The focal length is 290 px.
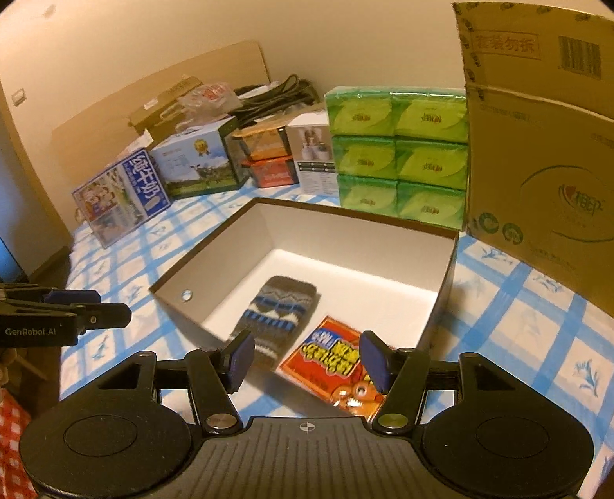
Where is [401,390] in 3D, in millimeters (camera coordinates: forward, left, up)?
(67, -25, -37)

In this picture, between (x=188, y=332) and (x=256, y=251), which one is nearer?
(x=188, y=332)

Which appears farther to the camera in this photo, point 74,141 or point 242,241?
point 74,141

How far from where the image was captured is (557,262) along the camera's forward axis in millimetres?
324

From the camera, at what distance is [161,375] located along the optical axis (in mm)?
77

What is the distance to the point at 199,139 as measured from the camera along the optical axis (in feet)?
2.494

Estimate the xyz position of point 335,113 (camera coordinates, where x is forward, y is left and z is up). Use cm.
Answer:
(50.6, -5.2, 25.6)

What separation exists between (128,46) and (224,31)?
58.2 cm

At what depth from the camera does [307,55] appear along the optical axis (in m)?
1.262

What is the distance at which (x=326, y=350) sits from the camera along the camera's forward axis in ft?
1.187

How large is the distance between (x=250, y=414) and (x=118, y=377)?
11.63 inches

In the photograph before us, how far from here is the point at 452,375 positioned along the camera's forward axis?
0.253 ft

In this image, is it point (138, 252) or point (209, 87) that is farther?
point (209, 87)

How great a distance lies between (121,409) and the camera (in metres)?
0.051

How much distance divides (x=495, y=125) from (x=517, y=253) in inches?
8.38

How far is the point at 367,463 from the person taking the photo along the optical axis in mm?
42

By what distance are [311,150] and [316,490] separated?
2.107ft
